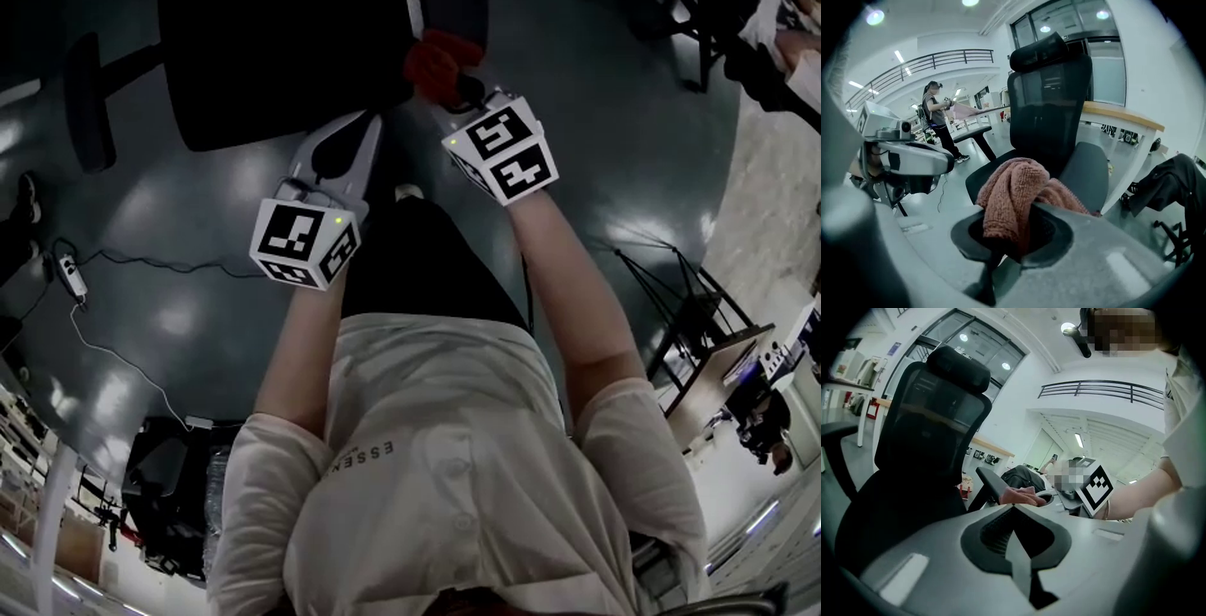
- Guess how far the point at [1040, 97] is from the lens.
- about 16.4 inches
- whats closer to the camera the point at [961, 179] or the point at [980, 173]
- the point at [980, 173]
- camera to the point at [997, 153] distance pls
- about 65.1 inches
